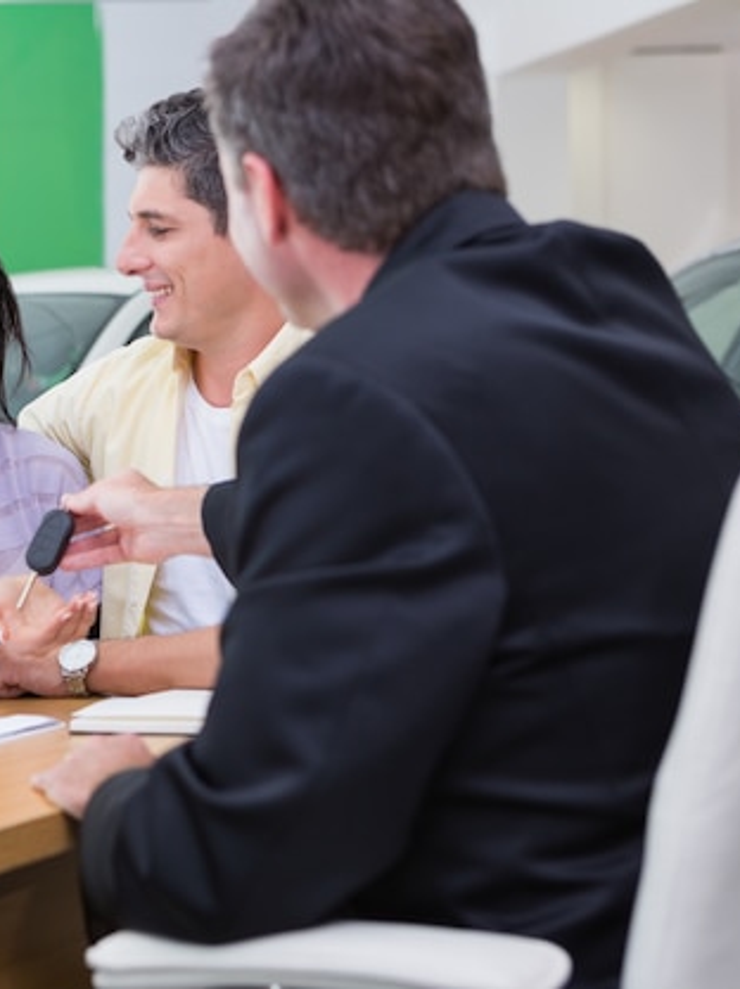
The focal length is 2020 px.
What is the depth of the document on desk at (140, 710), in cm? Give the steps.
Endpoints: (72, 714), (207, 713)
Real span ≈ 15.1 cm
Span in the image = √((207 − 72)² + (714 − 713)²) = 135 px
Distance = focal length × real span / span in the image = 2020 × 15.1 / 135 = 225.9 cm
